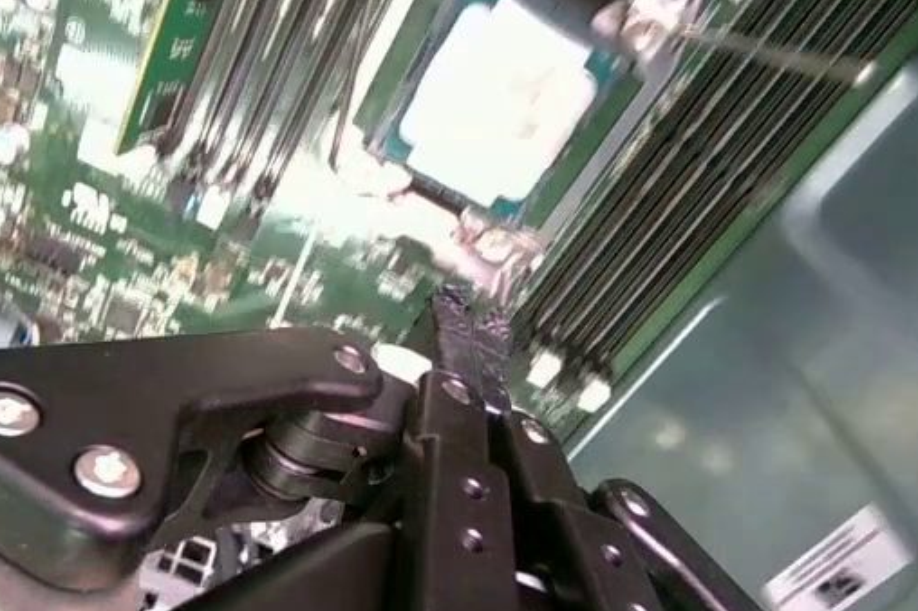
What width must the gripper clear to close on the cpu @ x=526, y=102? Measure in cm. about 4.3 centimetres
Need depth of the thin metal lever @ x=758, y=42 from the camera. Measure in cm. about 19.0 centimetres
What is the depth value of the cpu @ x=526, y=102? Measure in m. about 0.195 metres
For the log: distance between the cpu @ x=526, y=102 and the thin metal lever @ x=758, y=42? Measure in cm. about 6.3 centimetres
